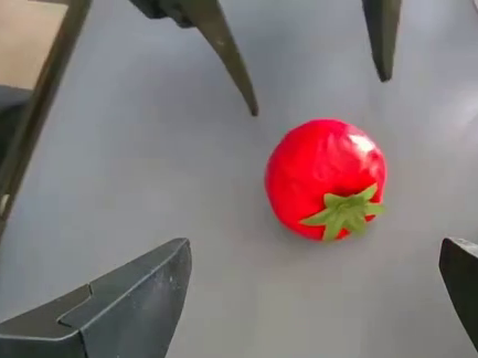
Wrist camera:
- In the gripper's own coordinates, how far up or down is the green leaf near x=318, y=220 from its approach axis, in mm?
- Move the gripper 23 mm down.
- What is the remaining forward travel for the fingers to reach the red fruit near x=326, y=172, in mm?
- Something like 83 mm.
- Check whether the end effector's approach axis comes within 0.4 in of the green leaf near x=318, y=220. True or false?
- False.
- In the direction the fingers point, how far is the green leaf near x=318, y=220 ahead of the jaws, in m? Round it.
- That'd be 0.08 m.
